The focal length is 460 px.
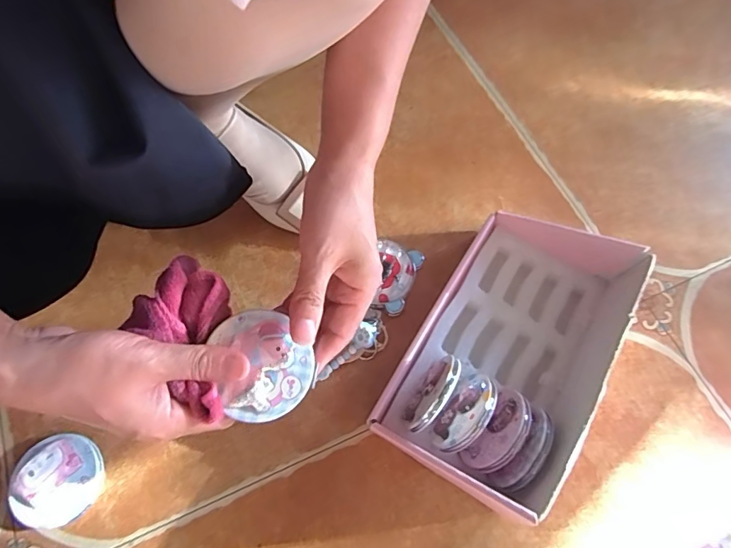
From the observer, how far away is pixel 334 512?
1.254ft

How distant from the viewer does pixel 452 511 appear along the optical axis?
386 millimetres

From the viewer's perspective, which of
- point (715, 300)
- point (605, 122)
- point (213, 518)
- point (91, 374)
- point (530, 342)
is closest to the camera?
point (91, 374)

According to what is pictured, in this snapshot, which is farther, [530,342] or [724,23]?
[724,23]

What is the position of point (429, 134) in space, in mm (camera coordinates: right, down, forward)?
(77, -168, 552)

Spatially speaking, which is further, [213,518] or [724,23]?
[724,23]

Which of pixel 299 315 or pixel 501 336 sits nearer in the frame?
pixel 299 315

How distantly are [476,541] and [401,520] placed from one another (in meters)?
0.063

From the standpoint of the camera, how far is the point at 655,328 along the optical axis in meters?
0.453

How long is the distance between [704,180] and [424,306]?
1.198 ft

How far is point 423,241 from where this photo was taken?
48.9 cm

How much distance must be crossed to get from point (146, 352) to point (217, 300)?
2.15 inches

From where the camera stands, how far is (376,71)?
29.2 cm

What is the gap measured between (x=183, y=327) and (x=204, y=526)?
0.633 ft

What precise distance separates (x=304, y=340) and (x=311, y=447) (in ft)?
0.530

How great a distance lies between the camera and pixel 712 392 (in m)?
0.429

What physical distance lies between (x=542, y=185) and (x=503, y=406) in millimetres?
273

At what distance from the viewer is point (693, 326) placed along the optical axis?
45.4 centimetres

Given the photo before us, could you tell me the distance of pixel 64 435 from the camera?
395 millimetres

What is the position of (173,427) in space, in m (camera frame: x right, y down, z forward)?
(-0.114, 0.091, 0.271)

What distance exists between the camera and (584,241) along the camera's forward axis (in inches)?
16.70

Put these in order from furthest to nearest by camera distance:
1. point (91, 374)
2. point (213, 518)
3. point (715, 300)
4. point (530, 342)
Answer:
1. point (715, 300)
2. point (530, 342)
3. point (213, 518)
4. point (91, 374)

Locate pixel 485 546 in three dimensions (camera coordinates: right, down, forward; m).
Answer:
(0.098, 0.222, 0.374)
